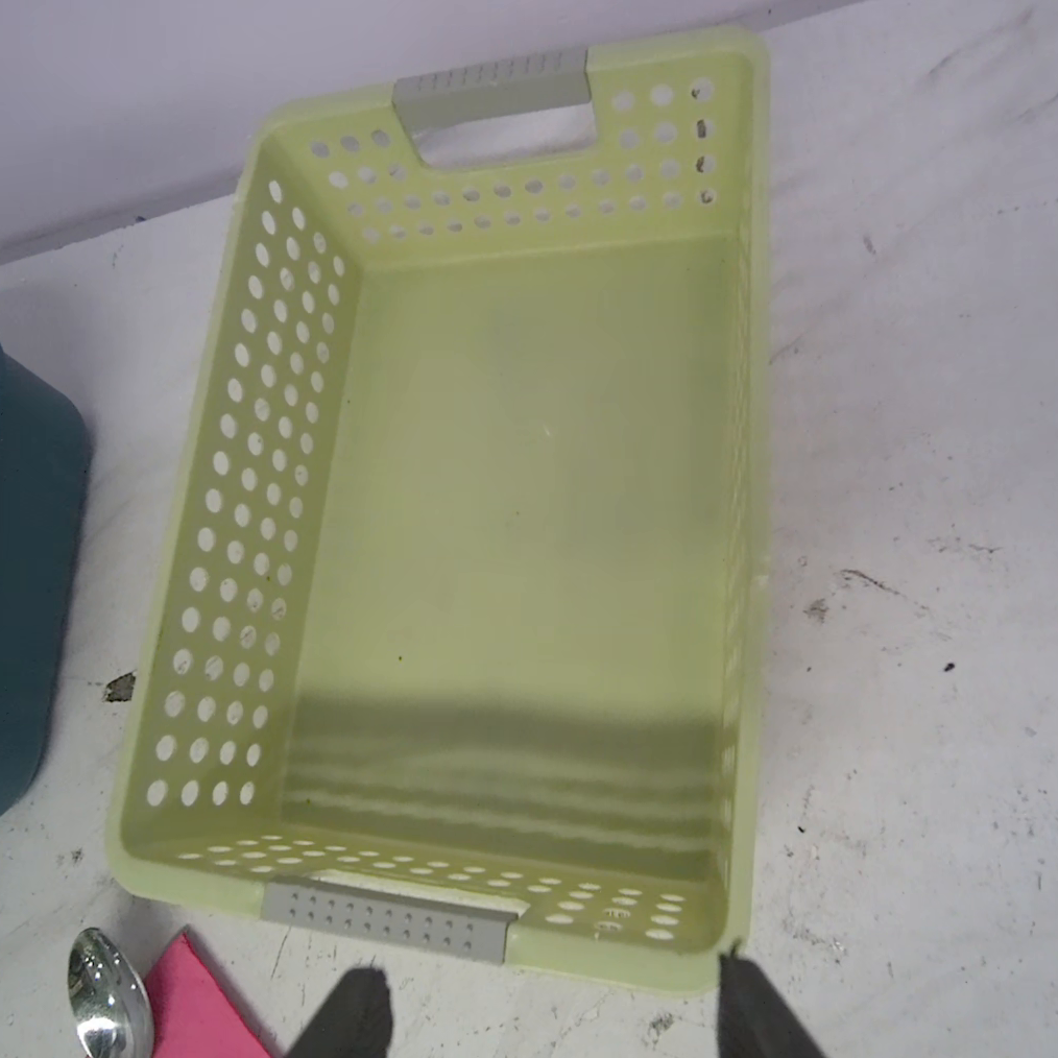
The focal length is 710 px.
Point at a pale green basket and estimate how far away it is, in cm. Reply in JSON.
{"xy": [226, 532], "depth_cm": 28.2}
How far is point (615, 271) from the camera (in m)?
0.329
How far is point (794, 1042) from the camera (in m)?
0.075
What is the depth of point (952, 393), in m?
0.281
